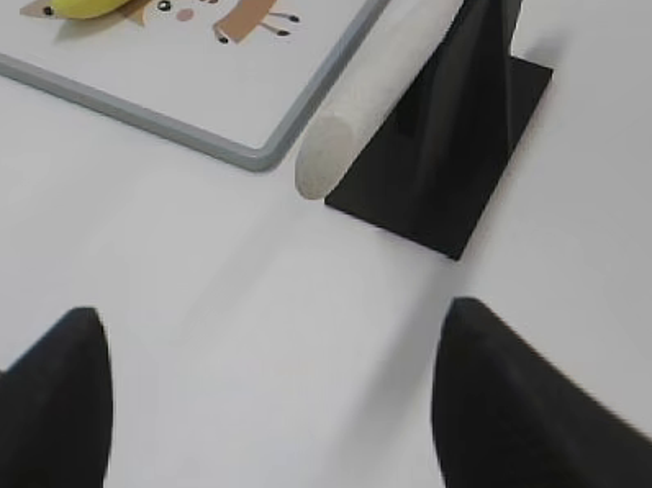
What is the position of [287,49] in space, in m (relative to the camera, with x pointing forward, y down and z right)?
(0.490, -0.120, -0.024)

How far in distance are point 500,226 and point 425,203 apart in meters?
0.040

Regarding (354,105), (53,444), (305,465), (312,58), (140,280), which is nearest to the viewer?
(53,444)

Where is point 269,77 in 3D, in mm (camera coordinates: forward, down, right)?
(477, -100, -34)

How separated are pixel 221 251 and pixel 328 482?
12.8 centimetres

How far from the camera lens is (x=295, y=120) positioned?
45.9 cm

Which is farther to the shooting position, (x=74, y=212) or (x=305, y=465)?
(x=74, y=212)

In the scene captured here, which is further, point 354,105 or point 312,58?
point 312,58

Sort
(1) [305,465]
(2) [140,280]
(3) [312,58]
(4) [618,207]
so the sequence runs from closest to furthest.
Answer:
1. (1) [305,465]
2. (2) [140,280]
3. (4) [618,207]
4. (3) [312,58]

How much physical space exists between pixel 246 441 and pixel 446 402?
254mm

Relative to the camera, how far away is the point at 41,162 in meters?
0.443

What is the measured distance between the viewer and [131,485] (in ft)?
1.128

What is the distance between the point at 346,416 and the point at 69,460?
0.898 feet

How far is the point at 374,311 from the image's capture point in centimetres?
39.5

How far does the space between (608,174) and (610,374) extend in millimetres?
121

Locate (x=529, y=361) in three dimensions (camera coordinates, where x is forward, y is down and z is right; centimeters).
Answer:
(10.1, 1.4, 2.5)

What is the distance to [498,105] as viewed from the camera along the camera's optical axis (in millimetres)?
426

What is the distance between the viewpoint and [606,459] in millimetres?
80

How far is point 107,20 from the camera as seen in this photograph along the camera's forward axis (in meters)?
0.503

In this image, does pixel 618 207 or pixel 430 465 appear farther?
pixel 618 207

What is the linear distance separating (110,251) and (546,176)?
0.780 ft

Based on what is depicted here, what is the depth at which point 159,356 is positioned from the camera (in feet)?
1.239

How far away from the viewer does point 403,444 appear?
1.174 ft
